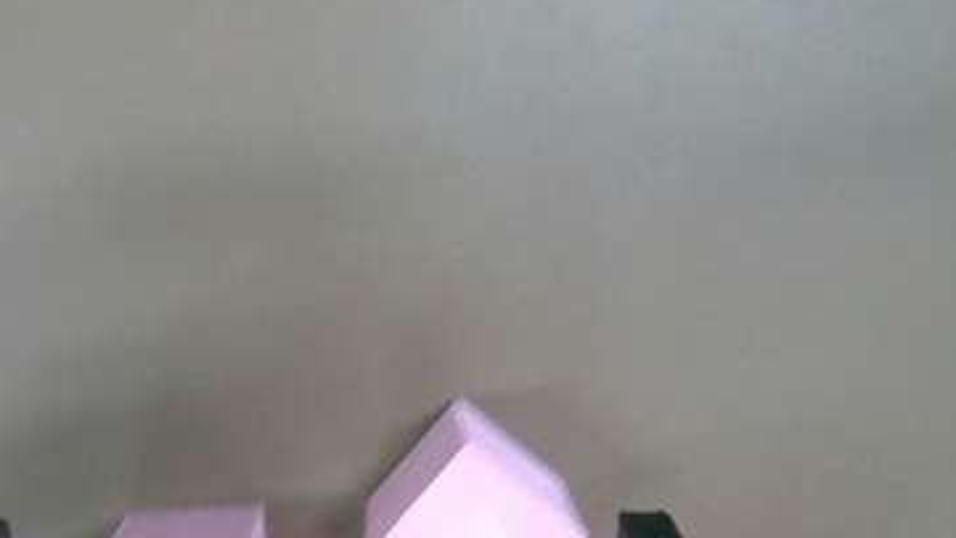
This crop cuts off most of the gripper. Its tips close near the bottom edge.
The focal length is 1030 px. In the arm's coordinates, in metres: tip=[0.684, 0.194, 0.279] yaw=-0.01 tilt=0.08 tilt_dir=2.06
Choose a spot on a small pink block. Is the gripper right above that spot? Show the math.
Small pink block: at (475, 520)
Where the gripper would land: (377, 266)
Gap right in the picture ≈ 0.038 m
Gap up in the picture ≈ -0.090 m
Picture right, in the arm's axes = (cos(yaw), sin(yaw)) = (cos(-0.01), sin(-0.01)) = (1.000, -0.010)
Picture up, in the arm's axes = (-sin(yaw), cos(yaw)) = (0.010, 1.000)
Move = gap right * picture right + gap up * picture up = 0.038 * (1.000, -0.010) + (-0.090) * (0.010, 1.000) = (0.037, -0.090) m
Goal = tip + move = (0.684, 0.194) + (0.037, -0.090) = (0.721, 0.104) m
Length of the move = sqrt(0.037^2 + (-0.090)^2) = 0.097 m
Lined up (within 0.02 m)? 0.097 >= 0.02, so no
